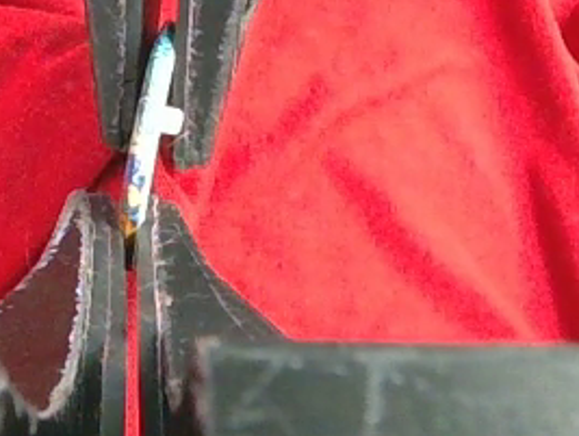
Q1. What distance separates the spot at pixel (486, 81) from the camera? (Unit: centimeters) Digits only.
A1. 37.5

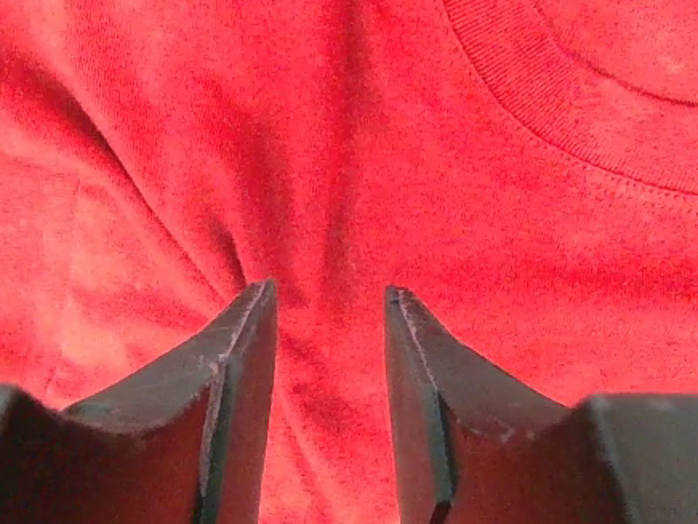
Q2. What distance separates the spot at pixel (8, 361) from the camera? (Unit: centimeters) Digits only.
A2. 19.1

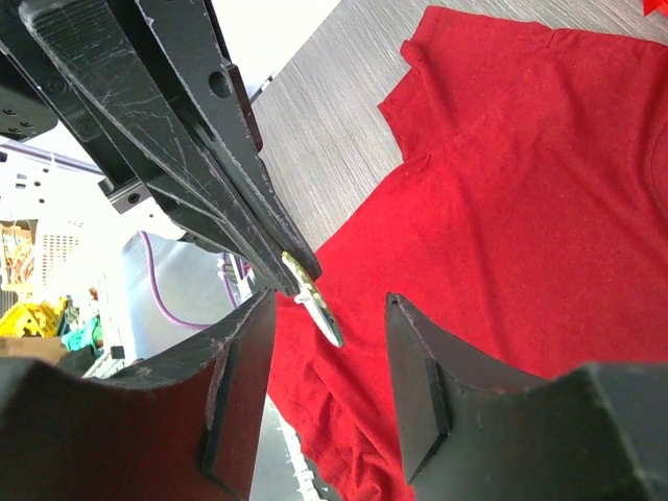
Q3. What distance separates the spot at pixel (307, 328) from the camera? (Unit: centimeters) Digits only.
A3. 55.1

